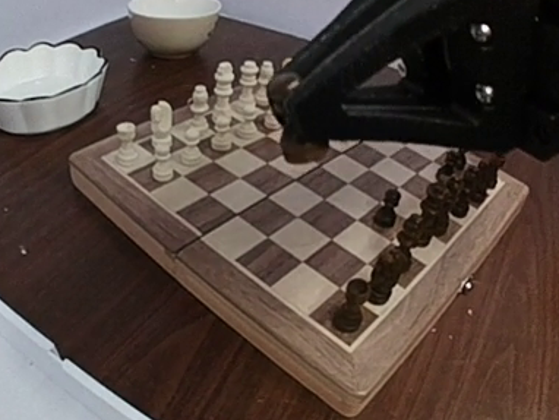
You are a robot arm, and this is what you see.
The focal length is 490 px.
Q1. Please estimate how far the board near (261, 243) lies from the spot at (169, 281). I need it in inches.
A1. I get 2.6 inches.

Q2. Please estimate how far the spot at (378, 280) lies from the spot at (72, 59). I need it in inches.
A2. I get 16.3 inches.

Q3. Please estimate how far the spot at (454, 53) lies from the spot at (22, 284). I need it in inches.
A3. I get 11.4 inches.

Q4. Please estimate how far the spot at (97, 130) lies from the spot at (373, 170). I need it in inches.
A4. I get 10.1 inches.

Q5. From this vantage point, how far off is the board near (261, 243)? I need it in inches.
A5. Depth: 12.5 inches.

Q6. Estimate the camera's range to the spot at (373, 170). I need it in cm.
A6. I'd estimate 39.7 centimetres.

